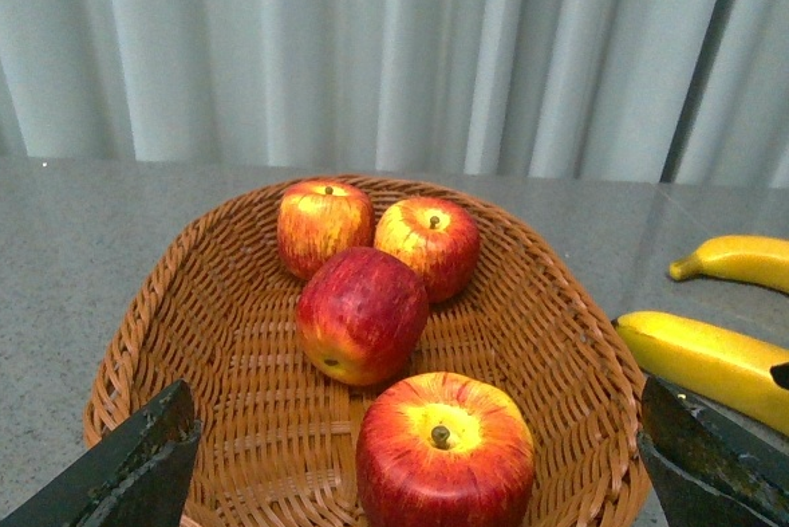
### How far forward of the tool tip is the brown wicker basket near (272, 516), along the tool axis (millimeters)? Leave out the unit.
68

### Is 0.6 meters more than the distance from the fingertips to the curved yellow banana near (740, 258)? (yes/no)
yes

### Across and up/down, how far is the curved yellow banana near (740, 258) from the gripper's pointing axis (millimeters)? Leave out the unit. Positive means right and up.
(301, -135)

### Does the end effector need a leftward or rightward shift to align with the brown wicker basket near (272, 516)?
left

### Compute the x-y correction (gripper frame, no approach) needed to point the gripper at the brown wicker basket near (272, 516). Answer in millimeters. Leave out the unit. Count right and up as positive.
(-46, -134)

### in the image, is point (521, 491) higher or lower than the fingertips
lower

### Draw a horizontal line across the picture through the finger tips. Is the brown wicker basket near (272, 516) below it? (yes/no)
yes

